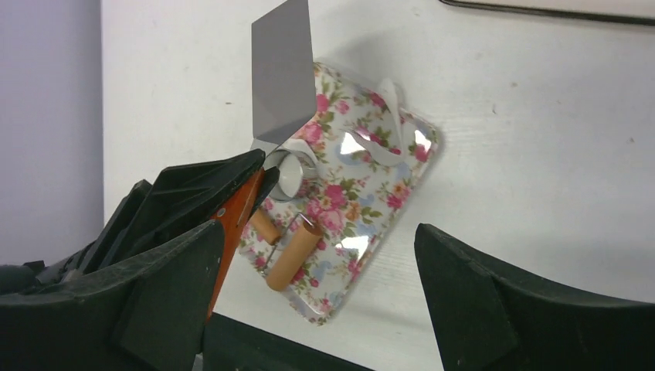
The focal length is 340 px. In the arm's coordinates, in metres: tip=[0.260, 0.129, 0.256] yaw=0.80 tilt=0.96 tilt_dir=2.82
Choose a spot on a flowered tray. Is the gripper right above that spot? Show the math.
Flowered tray: pixel (355, 204)
Spot straight below the gripper: (444, 193)
Gap right in the image: about -0.106 m
Gap up in the image: about -0.017 m
Image right, in the arm's axes = (cos(yaw), sin(yaw)) = (cos(0.80), sin(0.80)) = (0.697, 0.717)
Image up, in the arm's axes = (-sin(yaw), cos(yaw)) = (-0.717, 0.697)
Move = gap right * image right + gap up * image up = -0.106 * (0.697, 0.717) + (-0.017) * (-0.717, 0.697) = (-0.062, -0.088) m
Target = tip + move = (0.260, 0.129) + (-0.062, -0.088) = (0.198, 0.041) m
Distance to move = sqrt((-0.062)^2 + (-0.088)^2) = 0.108 m
Lined up (within 0.02 m)? 0.108 >= 0.02, so no
